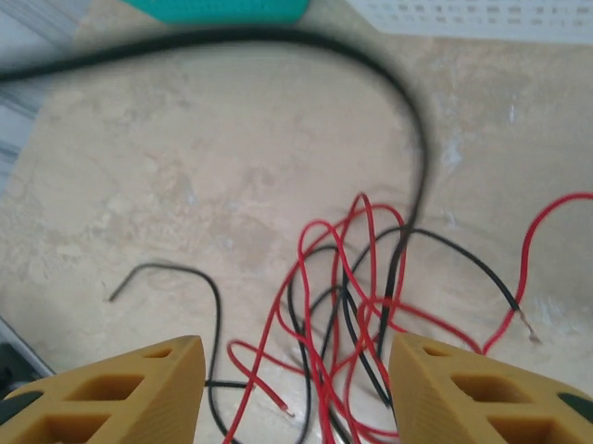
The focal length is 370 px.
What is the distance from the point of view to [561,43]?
0.23m

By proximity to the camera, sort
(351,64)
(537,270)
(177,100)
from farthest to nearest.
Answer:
(177,100)
(351,64)
(537,270)

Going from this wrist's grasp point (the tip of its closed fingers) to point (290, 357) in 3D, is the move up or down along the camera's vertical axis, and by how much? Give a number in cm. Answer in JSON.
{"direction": "down", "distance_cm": 6.3}

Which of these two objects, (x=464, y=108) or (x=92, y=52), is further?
(x=92, y=52)

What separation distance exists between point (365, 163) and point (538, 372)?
6.42 inches

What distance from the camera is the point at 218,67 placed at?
1.184ft

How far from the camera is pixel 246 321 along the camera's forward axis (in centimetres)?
28.0

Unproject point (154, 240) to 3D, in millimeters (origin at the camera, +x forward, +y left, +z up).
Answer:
(344, 132, -20)

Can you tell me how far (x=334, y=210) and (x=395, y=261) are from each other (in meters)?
0.06

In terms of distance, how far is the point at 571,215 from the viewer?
203 millimetres

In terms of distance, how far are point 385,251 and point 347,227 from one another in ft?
0.11

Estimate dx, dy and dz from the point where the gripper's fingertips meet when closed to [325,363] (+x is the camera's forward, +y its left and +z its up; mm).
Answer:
(152, -20, -63)

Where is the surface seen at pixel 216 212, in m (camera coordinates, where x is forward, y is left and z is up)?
(0.318, 0.068, 0.007)

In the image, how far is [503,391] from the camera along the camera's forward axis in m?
0.07

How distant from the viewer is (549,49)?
22.9cm

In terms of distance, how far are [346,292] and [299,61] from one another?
0.20m

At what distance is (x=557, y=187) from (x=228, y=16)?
30.7cm

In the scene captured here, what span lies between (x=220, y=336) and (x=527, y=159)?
0.25 meters

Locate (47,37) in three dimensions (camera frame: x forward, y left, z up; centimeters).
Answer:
(54.1, 36.9, 27.3)

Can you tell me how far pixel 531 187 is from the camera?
0.706ft

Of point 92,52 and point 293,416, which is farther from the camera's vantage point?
point 92,52

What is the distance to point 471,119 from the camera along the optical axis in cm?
24.0

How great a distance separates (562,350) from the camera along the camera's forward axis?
0.19 metres

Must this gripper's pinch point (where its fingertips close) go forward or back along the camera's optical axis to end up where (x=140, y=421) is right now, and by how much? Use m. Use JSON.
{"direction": "back", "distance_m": 0.035}

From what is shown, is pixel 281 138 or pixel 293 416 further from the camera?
pixel 281 138

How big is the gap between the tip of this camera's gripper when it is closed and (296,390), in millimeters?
177

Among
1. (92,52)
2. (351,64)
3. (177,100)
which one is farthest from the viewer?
(92,52)
